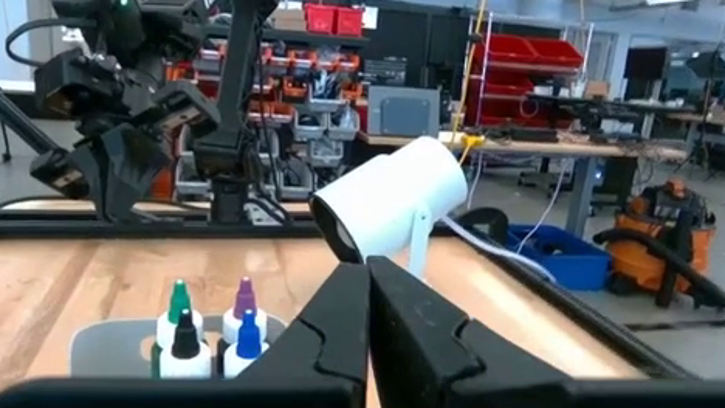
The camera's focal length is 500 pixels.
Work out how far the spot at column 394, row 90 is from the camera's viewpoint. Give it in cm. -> 232.2 centimeters
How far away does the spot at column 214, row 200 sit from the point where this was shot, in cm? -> 71.5 centimeters
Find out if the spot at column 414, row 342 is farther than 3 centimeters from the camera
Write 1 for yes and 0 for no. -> 1
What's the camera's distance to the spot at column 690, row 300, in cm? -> 268.8 centimeters
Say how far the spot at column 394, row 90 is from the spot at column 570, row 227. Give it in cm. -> 150.8 centimeters
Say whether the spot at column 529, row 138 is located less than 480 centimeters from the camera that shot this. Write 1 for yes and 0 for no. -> 1
